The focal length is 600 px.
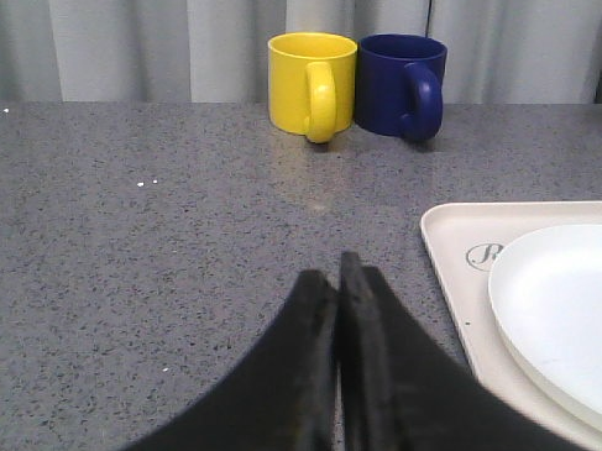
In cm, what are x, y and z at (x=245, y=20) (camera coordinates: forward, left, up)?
(62.9, 5.9, 21.6)

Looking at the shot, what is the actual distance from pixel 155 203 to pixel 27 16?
31.1cm

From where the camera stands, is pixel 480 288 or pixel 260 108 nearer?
pixel 480 288

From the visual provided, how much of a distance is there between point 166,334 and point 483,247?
8.81 inches

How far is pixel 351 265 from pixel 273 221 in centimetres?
34.3

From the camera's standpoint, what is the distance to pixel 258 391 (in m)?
0.077

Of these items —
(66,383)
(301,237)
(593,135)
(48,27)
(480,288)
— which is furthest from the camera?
(48,27)

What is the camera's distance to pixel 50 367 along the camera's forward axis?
342 millimetres

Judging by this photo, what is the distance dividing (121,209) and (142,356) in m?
0.164

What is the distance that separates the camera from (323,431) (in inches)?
3.21

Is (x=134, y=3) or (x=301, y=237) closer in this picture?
(x=301, y=237)

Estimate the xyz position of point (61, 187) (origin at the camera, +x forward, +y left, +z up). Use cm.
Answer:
(50.6, 19.4, 3.2)

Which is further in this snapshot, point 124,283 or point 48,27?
point 48,27

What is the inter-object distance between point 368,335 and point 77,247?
379 millimetres

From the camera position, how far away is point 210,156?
55.5 cm

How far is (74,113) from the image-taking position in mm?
639

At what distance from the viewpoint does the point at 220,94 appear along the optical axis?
0.665 metres

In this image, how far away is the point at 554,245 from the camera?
413 millimetres

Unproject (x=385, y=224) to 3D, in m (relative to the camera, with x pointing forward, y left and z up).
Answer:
(0.460, -0.064, 0.001)

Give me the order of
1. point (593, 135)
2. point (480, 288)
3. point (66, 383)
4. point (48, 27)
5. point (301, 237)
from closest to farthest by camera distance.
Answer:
point (66, 383) → point (480, 288) → point (301, 237) → point (593, 135) → point (48, 27)

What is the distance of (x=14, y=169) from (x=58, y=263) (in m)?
0.159

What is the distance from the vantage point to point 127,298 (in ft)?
1.273

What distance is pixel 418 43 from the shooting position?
24.01 inches
